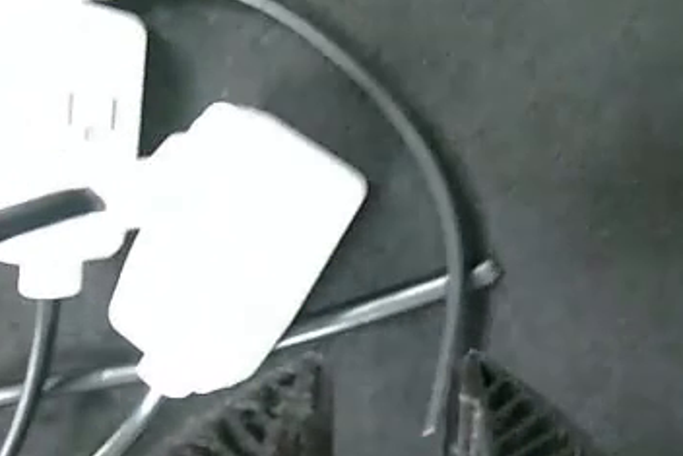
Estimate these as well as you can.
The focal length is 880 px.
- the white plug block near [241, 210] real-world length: 5.9 cm
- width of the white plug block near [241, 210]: 3.8 cm
